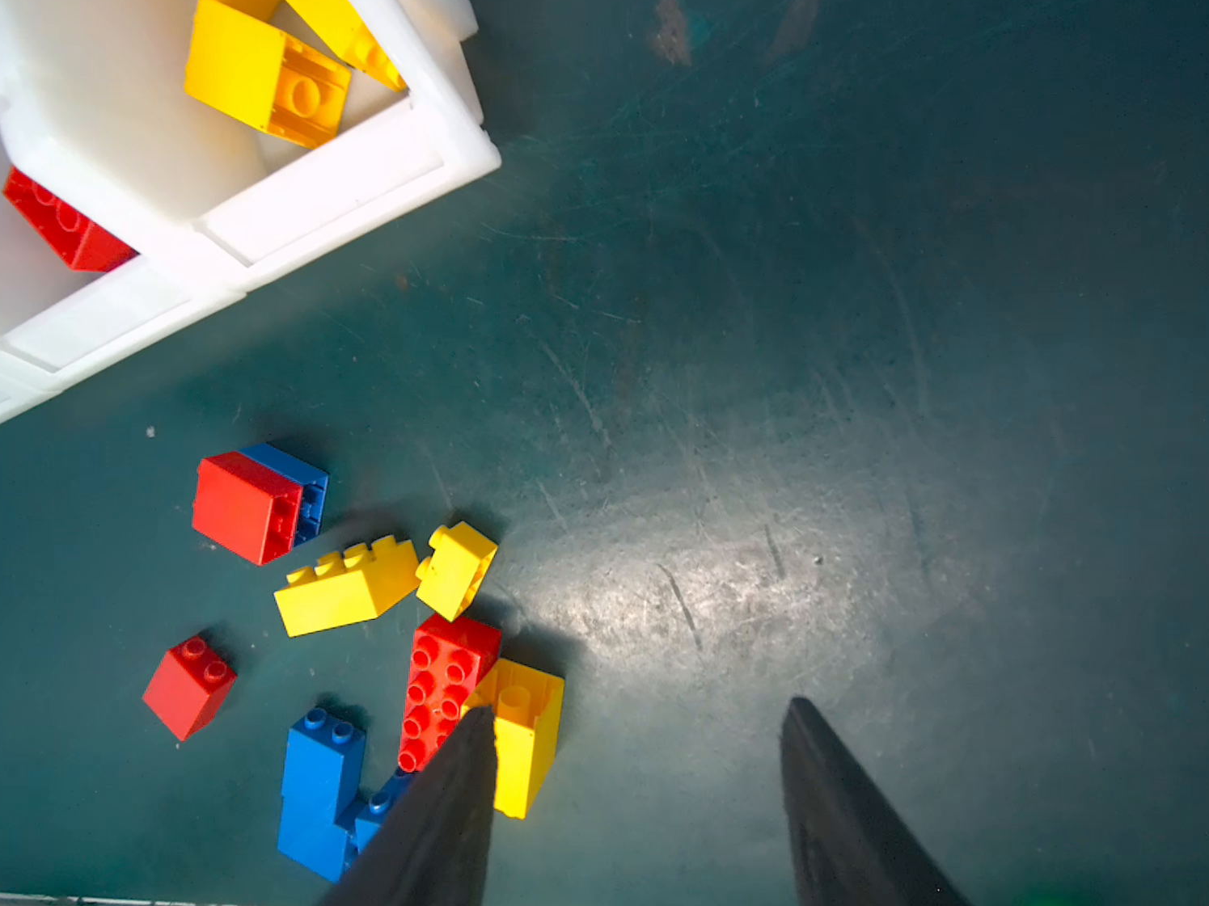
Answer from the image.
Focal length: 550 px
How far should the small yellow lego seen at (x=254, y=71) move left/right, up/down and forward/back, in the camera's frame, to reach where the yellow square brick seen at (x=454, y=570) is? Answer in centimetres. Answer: 5.4 cm right, then 16.7 cm down, then 4.4 cm forward
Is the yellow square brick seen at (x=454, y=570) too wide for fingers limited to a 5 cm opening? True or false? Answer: False
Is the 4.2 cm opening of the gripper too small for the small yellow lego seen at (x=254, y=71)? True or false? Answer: False
